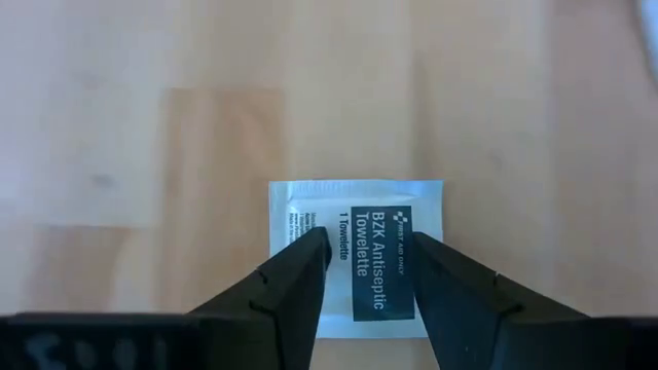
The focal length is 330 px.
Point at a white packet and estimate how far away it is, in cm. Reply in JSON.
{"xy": [368, 211], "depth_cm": 10.1}
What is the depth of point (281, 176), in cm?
10.4
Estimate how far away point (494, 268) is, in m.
0.10
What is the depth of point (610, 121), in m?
0.10
